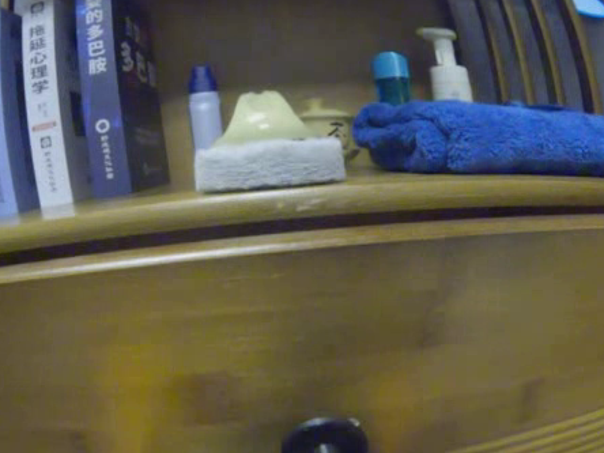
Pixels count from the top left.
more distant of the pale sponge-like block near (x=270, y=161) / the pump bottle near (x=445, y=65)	The pump bottle.
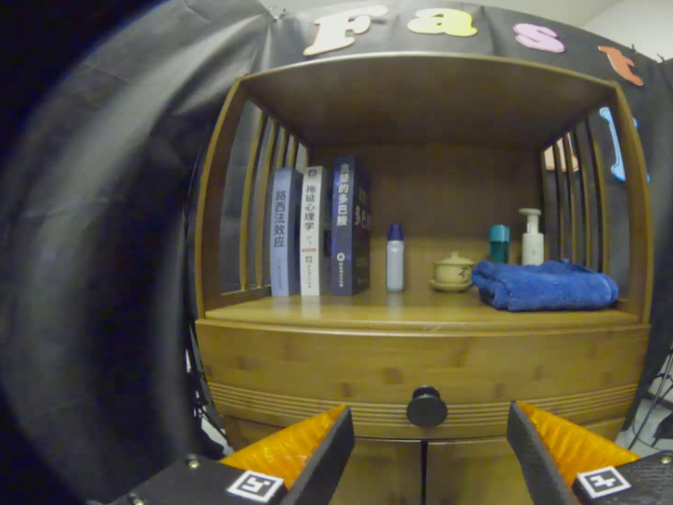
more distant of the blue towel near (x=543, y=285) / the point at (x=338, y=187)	The point at (x=338, y=187).
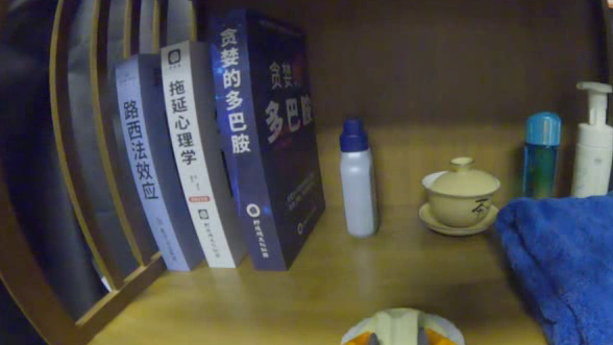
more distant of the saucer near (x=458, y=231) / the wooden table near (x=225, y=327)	The saucer.
